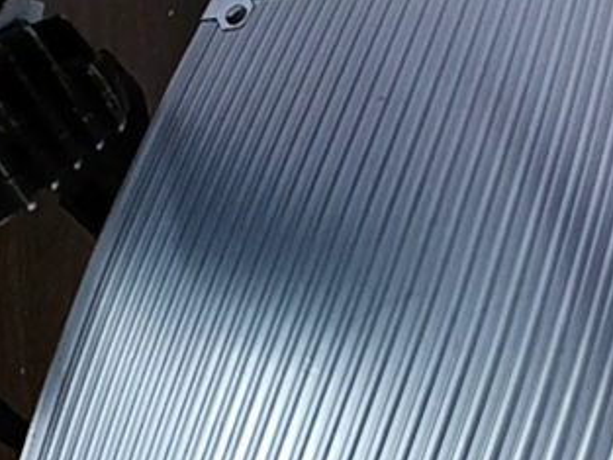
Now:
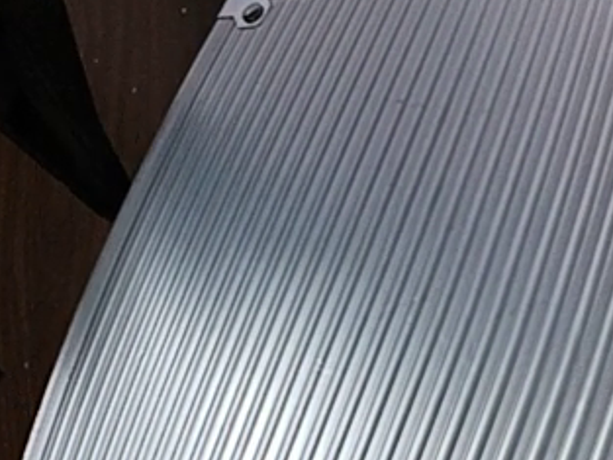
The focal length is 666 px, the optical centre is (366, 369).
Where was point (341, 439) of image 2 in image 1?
[331, 435]
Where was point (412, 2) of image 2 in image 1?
out of view
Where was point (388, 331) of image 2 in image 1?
[374, 332]
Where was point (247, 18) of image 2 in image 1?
[230, 20]
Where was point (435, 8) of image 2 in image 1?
[416, 4]
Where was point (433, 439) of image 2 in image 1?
[420, 435]
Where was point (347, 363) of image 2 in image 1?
[334, 362]
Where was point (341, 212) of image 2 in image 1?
[325, 211]
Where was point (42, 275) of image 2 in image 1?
[35, 281]
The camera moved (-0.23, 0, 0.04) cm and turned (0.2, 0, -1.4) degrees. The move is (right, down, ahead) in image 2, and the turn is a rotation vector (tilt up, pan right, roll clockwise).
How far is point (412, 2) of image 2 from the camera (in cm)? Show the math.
Same point in image 1: out of view, so can't triangulate
Depth ≈ 13.3 cm
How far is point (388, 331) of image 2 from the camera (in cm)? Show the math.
Same point in image 1: (374, 332)
Lens distortion: small
Without the rotation = (374, 332) rotated by (-0.2, 0, 1.4) degrees = (375, 335)
Disparity in x = 375 - 388 = -13 px
Pixels from centre = 375 - 366 = 9 px
Depth = (focal length * move right - pixels from centre * move ahead) / disparity = (666 * (-0.23) - 9 * 0.04) / (-13) = (-153.18 - 0.36) / (-13) = -153.54 / (-13) = 11.8 cm
